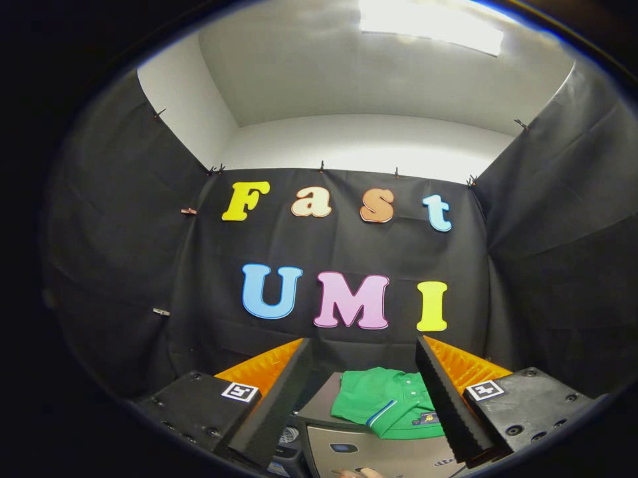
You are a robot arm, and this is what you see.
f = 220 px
depth to the spot at (216, 326) ... 1.01m
the spot at (504, 123) range from camera ... 1.50m
the spot at (336, 129) depth from viewpoint ... 1.94m
closer one (the spot at (357, 275), the spot at (347, 145)) ... the spot at (357, 275)
the spot at (302, 321) range from camera ... 0.98m
